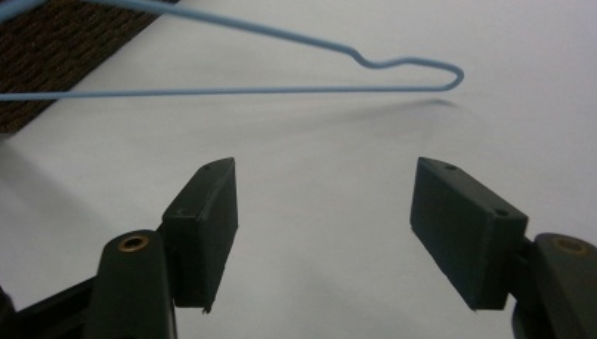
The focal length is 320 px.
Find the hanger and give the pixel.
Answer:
[204,92]

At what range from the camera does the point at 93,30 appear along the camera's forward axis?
1.111 ft

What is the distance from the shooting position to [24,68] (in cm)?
30.7

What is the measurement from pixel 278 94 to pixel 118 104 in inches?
6.47

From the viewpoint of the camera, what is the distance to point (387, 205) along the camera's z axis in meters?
0.197

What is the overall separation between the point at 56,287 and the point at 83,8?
275 mm

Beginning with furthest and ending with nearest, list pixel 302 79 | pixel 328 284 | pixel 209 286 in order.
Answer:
pixel 302 79, pixel 328 284, pixel 209 286

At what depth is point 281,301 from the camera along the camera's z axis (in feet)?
0.592

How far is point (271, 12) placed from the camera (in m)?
0.338

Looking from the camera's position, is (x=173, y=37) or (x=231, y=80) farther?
(x=173, y=37)

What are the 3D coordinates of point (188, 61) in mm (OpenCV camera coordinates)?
(-112, -110, 323)

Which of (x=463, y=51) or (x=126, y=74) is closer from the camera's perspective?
(x=463, y=51)

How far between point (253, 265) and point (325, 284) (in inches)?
1.80

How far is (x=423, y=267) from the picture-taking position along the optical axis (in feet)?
0.570

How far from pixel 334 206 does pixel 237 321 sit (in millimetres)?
88

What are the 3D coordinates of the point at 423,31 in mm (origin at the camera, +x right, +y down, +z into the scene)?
(106, -117, 271)

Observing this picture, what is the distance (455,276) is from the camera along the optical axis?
8.1 cm

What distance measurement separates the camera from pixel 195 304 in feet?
0.241
